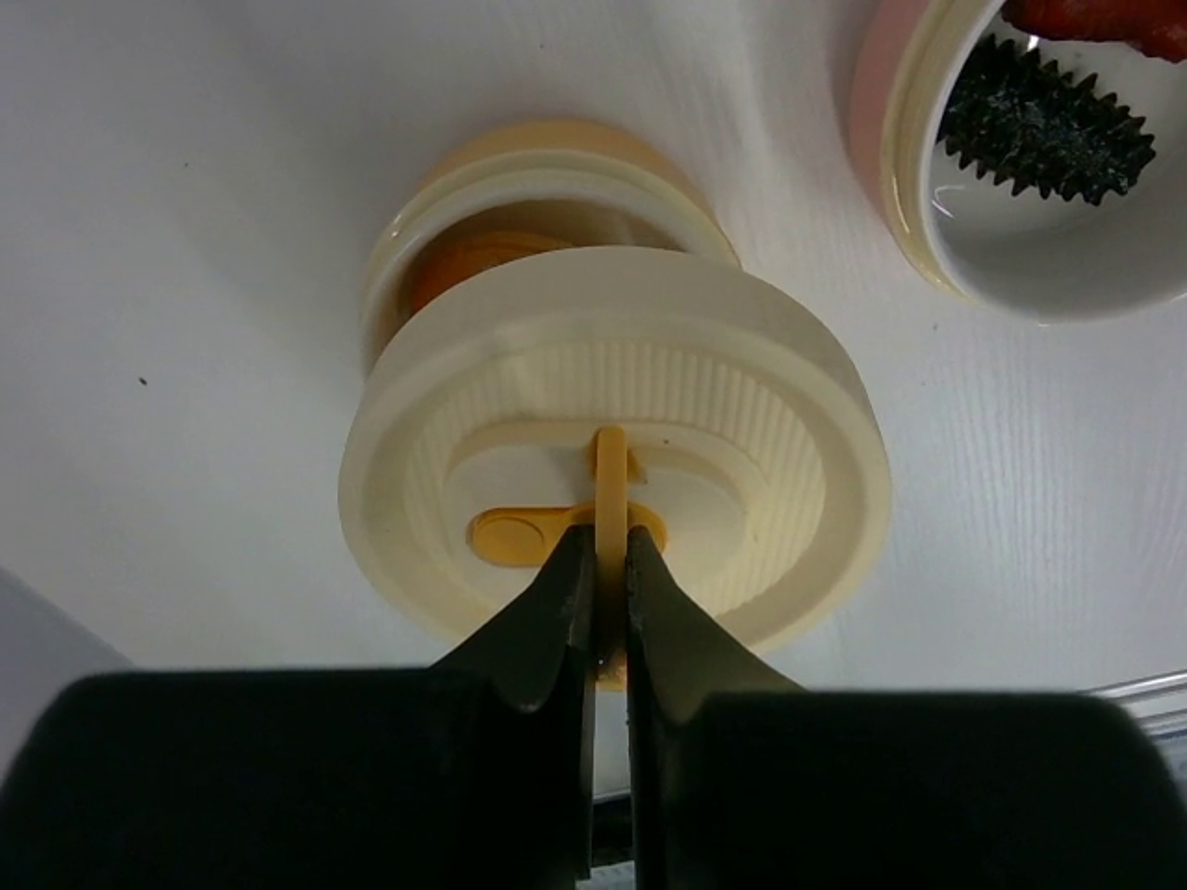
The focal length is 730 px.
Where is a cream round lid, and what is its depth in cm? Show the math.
Location: (739, 403)
Edge pixels: (348, 437), (884, 453)
Apparent size = sqrt((884 - 348)**2 + (453 - 437)**2) = 536 px
Physical size ~ 10.1 cm
Distance = focal length * physical size / apparent size = 730 * 10.1 / 536 = 13.8 cm
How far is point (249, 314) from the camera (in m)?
0.252
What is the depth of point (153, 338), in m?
0.257
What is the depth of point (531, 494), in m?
0.146
